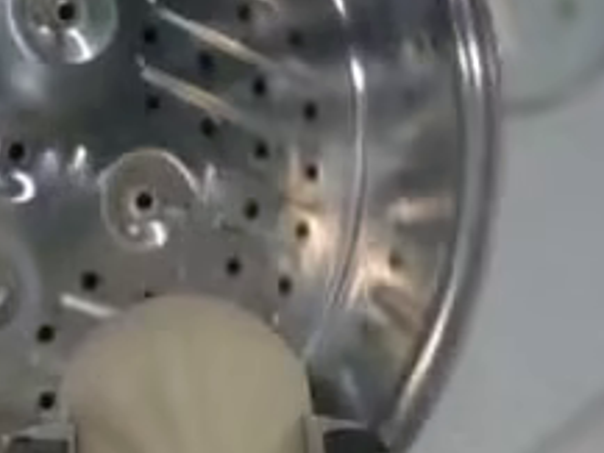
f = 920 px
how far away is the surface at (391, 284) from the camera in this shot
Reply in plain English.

The surface at (391, 284) sits about 35.1 cm away.

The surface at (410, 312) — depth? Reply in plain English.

34.2 cm, roughly.

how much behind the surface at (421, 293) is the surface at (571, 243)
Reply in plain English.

Roughly 31.3 cm farther from the camera.

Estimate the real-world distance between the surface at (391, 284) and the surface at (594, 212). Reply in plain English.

roughly 35.3 cm

